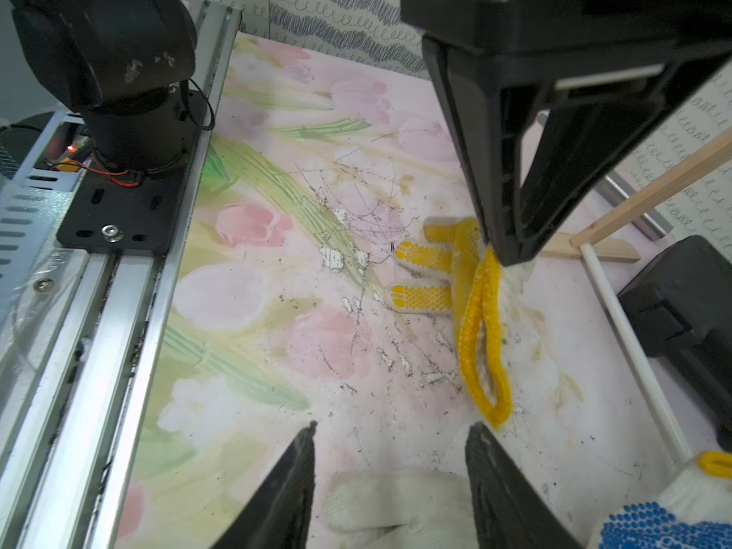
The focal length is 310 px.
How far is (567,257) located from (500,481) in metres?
0.397

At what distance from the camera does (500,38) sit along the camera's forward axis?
0.058 metres

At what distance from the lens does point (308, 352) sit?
257 millimetres

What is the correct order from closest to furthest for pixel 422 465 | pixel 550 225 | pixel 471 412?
pixel 550 225 < pixel 422 465 < pixel 471 412

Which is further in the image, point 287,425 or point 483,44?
point 287,425

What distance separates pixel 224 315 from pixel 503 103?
24.6cm

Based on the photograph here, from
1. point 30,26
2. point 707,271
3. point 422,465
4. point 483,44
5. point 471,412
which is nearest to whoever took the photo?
point 483,44

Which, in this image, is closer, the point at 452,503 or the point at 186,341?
the point at 452,503

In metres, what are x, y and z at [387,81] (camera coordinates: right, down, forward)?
(0.036, -0.289, 0.486)

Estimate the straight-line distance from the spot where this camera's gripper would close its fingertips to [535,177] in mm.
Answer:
102

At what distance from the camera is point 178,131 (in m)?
0.286

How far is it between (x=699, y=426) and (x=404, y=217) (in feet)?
1.277

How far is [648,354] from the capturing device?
0.332 meters

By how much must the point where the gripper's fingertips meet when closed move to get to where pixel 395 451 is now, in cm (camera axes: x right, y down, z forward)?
(1.6, 7.7, 14.1)

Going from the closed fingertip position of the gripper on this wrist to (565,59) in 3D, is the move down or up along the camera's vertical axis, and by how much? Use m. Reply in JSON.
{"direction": "up", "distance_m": 0.091}

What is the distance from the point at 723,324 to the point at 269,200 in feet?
1.629

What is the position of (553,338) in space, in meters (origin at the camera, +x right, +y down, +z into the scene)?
(0.205, 0.065, 0.322)

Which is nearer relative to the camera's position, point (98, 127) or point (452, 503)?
point (452, 503)

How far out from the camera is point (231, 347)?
0.807 feet

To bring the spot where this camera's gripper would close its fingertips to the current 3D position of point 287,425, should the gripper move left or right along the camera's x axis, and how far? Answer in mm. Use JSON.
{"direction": "left", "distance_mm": 64}

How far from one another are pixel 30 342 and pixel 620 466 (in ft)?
1.553

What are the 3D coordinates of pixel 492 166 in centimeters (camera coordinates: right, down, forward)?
(3.6, -2.8, 8.3)

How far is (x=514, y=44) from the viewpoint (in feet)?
0.189

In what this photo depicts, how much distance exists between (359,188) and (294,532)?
321 millimetres

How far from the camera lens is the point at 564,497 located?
24.8 cm

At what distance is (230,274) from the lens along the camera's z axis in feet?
0.896

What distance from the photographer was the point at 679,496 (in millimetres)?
180
